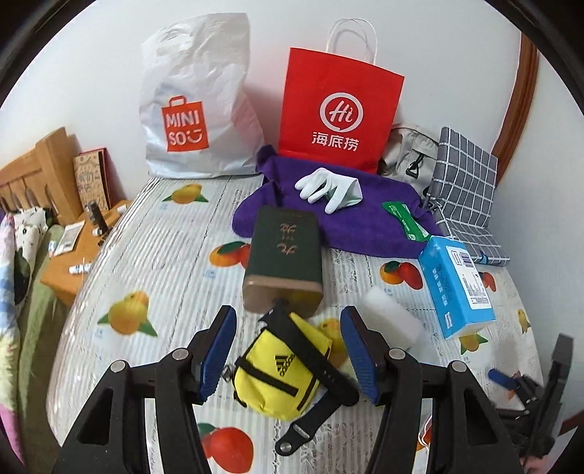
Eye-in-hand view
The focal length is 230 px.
Depth order question: does the grey checked cloth bag @ (464, 190) come after the blue tissue pack @ (456, 284) going away from the camera?
Yes.

What's the depth to the white Miniso bag @ (197, 106)?
27.2 cm.

From the viewpoint of this shot, is the red paper bag @ (339, 109) under 70 cm away?
Yes.

how far between the beige pouch @ (408, 153) and the white sponge block @ (394, 321)
41.2 cm.

Depth to the dark green box @ (285, 255), please.
23.2 cm.

Which of the fruit-print table cover @ (164, 255) and the beige pouch @ (408, 153) is at the greater distance from the camera?
The beige pouch.

Tell me how far into the scene the yellow pouch @ (281, 371) sits, measured from the camera.
19.3 cm.

